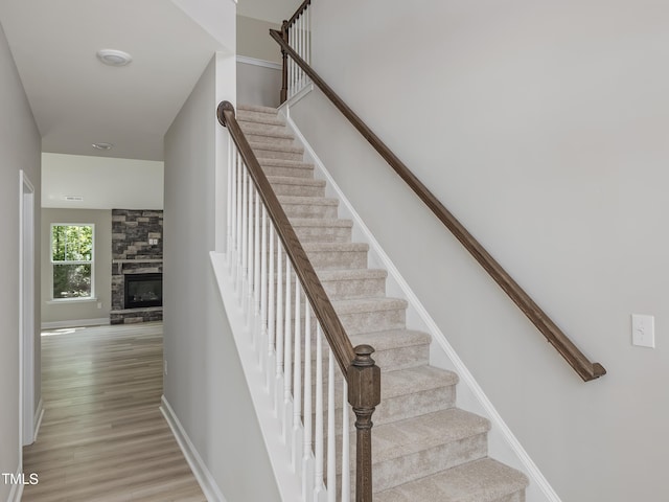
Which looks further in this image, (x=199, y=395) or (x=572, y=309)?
(x=199, y=395)

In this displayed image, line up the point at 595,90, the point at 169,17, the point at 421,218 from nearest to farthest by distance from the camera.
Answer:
the point at 595,90 → the point at 169,17 → the point at 421,218

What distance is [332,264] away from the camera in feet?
10.2

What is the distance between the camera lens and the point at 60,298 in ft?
31.4

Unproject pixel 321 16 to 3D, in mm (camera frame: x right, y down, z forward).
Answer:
(-121, -2170, 4105)

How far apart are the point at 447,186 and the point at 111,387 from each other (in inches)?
173

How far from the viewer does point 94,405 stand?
4.38 metres

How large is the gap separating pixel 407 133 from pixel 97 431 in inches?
137

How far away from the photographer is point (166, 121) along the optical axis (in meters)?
3.84

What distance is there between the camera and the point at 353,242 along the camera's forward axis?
341 cm

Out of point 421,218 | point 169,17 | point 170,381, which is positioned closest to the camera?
point 169,17

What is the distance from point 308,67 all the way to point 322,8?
0.62 metres

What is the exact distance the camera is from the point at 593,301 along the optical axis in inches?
71.9

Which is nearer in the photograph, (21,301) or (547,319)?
(547,319)

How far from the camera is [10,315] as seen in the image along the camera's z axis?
2.52 m

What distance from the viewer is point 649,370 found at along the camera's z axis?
5.35ft

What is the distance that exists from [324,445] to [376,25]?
2.87m

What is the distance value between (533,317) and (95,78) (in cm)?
298

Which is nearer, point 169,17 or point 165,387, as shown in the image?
point 169,17

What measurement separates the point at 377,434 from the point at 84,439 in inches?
108

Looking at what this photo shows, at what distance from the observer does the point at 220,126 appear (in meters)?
2.62

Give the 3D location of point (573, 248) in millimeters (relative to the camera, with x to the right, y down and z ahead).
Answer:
(1024, -11, 1904)

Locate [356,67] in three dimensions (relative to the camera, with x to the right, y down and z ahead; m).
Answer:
(0.18, -1.46, 3.54)
